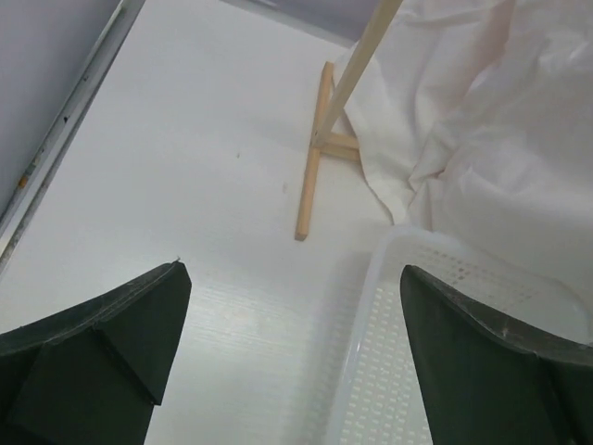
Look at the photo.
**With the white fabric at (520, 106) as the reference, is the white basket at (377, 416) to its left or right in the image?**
left

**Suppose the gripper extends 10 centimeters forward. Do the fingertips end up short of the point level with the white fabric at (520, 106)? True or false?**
true

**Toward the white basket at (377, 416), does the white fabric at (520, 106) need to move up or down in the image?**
down

